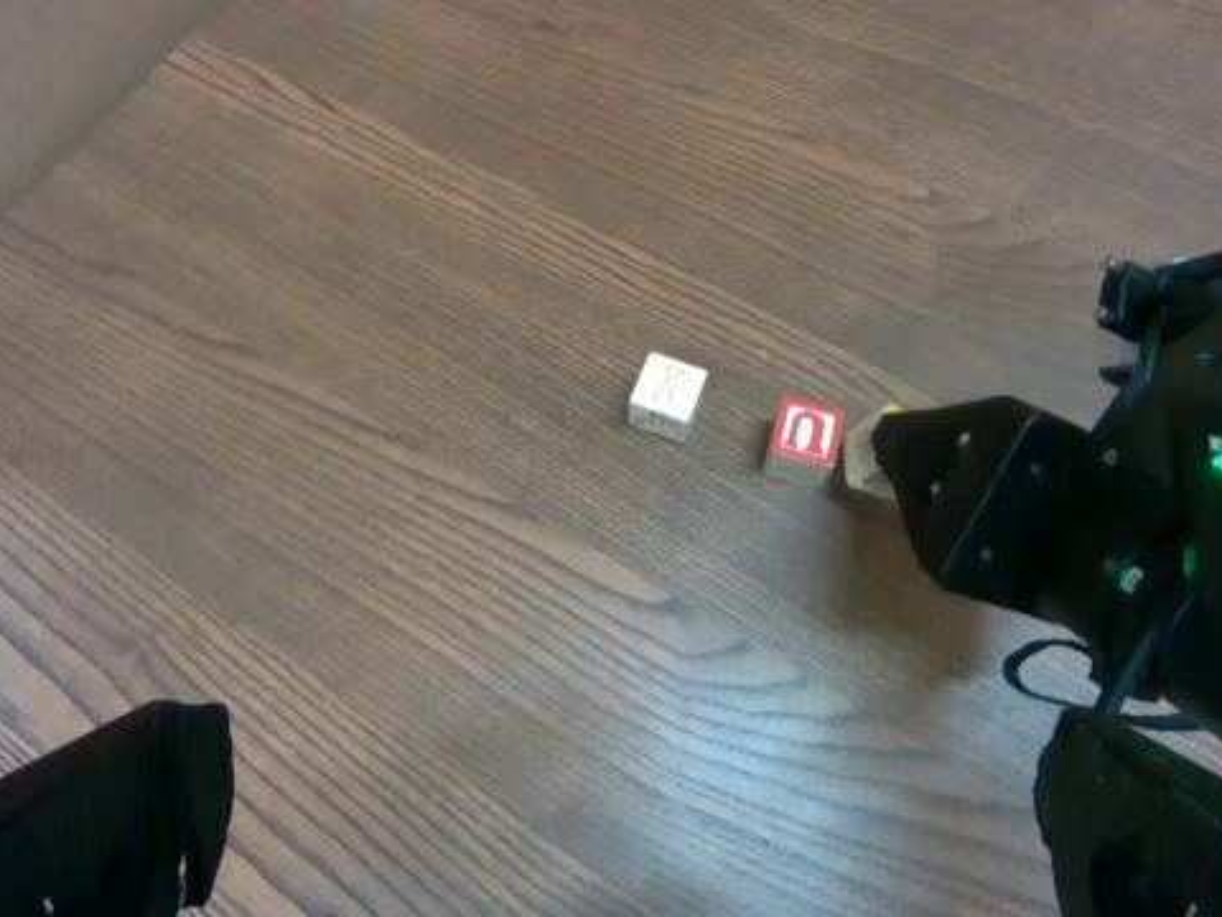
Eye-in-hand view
Is the red-marked cube at 803,444 small enough across to fit a 0.01m opening? Answer in JSON. Answer: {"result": false}
The cream-white cube at 668,390: how wide? Answer in m. Answer in JSON. Answer: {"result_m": 0.029}
Camera distance of the red-marked cube at 803,444? Answer in m. Answer in JSON. Answer: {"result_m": 0.385}
